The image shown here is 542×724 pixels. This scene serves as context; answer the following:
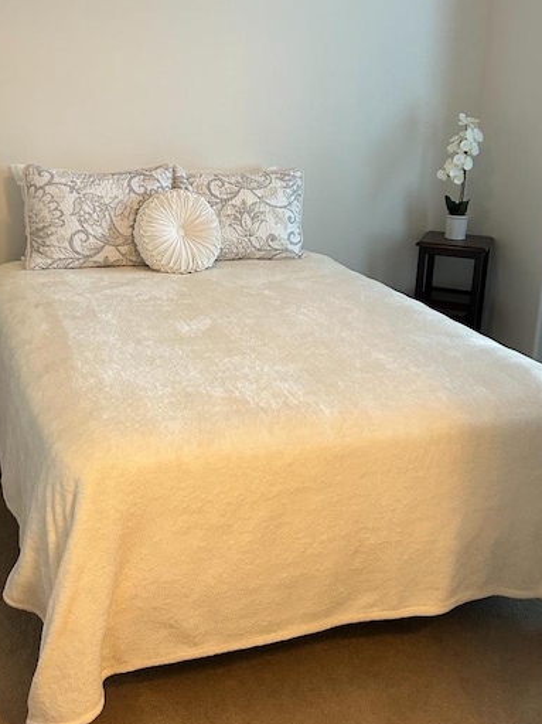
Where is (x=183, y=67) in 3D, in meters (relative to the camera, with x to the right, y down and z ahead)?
(-0.36, -1.20, 3.63)

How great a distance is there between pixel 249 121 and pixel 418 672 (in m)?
2.35

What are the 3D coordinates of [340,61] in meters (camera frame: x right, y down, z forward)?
(0.30, -1.29, 3.87)

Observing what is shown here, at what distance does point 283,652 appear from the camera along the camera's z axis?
2.38 meters

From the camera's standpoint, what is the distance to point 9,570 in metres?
2.65

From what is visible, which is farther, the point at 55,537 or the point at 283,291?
the point at 283,291

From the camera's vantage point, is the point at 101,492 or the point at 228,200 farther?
the point at 228,200

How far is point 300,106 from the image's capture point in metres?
3.87

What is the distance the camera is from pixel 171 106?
3665mm

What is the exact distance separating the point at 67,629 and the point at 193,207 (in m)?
1.86

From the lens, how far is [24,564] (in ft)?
6.86

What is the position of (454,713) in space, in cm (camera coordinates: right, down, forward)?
(43, 82, 220)

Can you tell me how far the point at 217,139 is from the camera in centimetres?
378

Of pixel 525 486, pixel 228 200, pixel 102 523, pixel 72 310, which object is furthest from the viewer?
pixel 228 200

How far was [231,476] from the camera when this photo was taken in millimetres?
2025

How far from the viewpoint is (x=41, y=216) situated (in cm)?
330

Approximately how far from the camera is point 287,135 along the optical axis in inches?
153

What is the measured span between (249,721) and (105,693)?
35 cm

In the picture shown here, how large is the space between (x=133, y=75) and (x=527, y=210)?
5.77 ft

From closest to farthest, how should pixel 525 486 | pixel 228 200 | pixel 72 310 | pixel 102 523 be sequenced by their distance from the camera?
1. pixel 102 523
2. pixel 525 486
3. pixel 72 310
4. pixel 228 200

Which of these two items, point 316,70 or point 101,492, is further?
point 316,70

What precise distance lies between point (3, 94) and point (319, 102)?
4.36 feet

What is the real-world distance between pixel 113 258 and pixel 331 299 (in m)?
0.87
